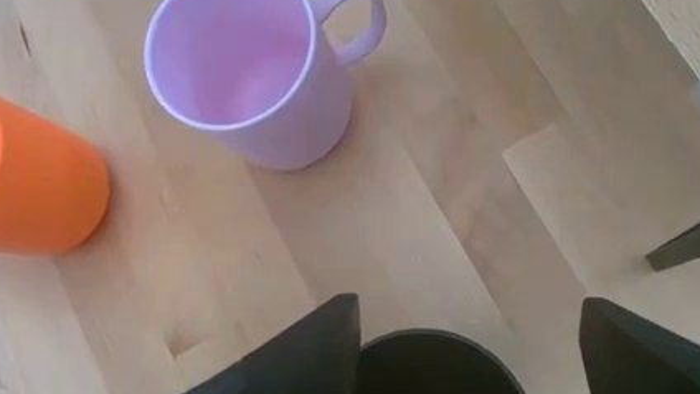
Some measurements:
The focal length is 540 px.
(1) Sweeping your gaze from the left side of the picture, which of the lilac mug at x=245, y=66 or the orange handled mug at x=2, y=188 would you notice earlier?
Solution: the orange handled mug
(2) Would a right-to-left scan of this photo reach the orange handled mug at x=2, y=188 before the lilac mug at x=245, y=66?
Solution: no
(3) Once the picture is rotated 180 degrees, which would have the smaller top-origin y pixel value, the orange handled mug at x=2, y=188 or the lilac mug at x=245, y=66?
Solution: the orange handled mug
